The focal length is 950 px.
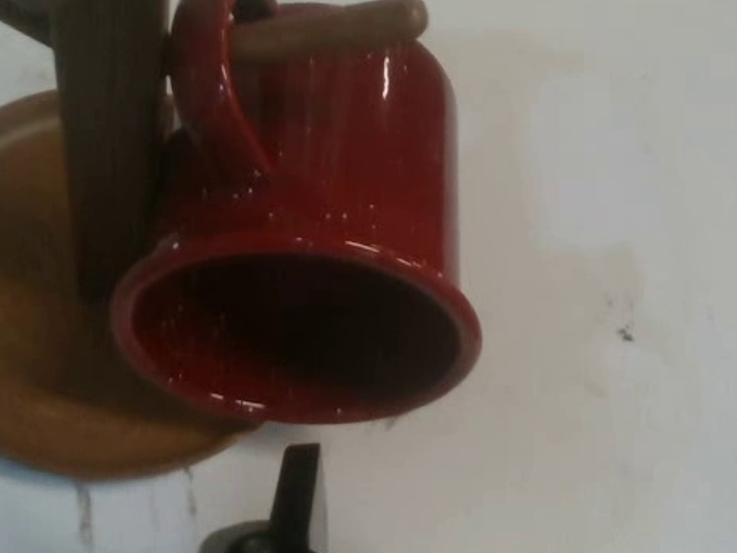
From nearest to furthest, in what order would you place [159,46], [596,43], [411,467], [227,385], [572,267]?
[159,46] < [227,385] < [411,467] < [572,267] < [596,43]

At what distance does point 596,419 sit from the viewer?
13.84 inches

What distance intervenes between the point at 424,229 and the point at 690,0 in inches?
11.28

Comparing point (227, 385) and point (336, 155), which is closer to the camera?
point (336, 155)

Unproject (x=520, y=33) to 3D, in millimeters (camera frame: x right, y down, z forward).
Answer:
(67, -107, 425)

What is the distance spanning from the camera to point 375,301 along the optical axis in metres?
0.300

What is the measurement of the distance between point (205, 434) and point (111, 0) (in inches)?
6.11

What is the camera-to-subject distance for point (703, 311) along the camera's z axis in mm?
384

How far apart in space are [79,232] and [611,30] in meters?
0.270

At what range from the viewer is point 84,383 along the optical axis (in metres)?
0.306

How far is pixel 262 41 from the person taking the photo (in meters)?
0.212

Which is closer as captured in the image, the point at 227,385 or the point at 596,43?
the point at 227,385

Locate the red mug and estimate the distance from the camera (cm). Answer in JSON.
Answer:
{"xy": [301, 229], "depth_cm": 21.9}

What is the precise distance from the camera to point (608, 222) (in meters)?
0.391

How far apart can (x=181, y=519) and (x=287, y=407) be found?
53mm

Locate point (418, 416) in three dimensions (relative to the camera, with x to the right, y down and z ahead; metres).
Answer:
(0.018, 0.050, 0.335)

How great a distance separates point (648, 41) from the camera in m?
0.440

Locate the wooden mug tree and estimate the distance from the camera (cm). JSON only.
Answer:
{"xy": [106, 117], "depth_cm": 22.9}

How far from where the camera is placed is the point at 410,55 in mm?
264
